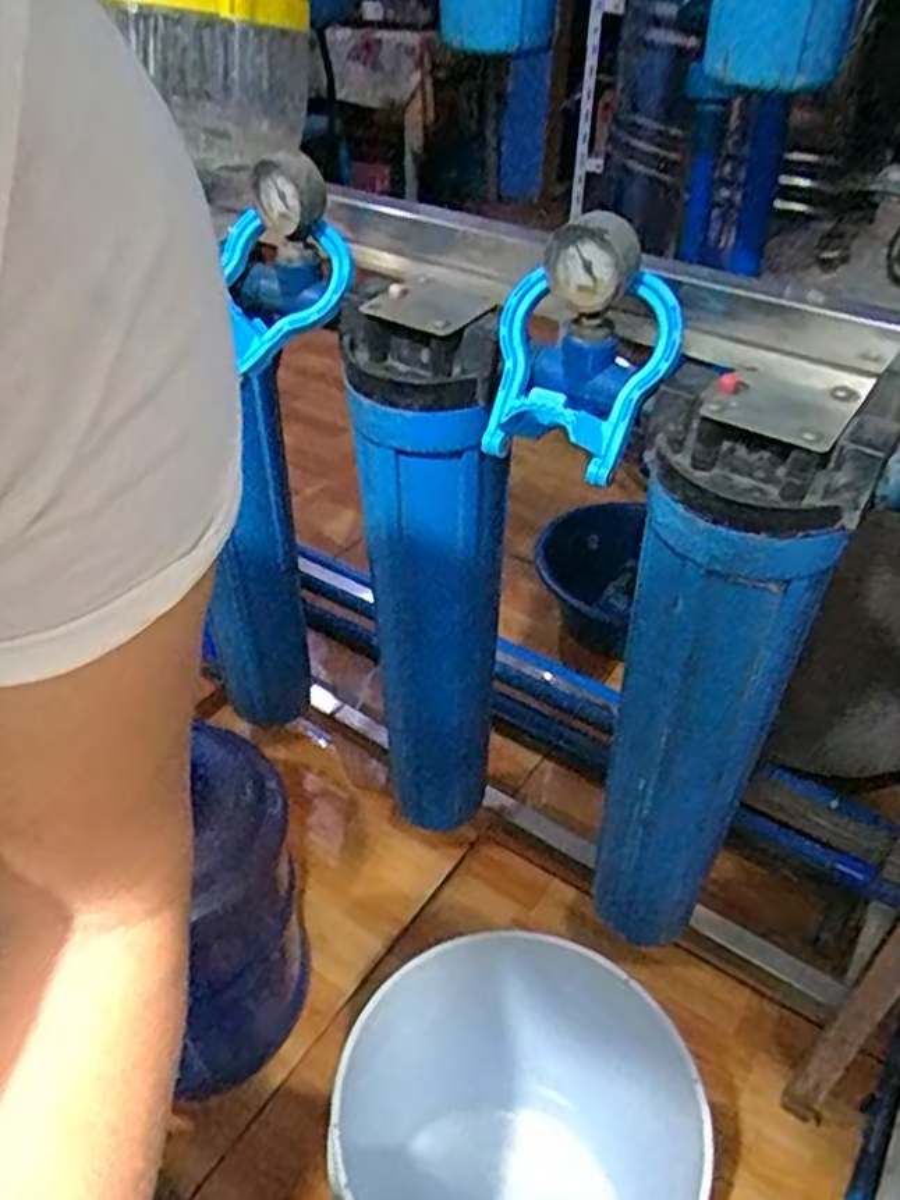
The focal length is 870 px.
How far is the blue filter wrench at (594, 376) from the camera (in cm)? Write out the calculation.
Opposite edges: (483, 453), (668, 285)
Real size parallel to the image plane ≈ 15.8 cm
Apparent size = √((668 - 483)² + (453 - 285)²) = 250 px
Depth = focal length × real size / apparent size = 870 × 15.8 / 250 = 55.0 cm
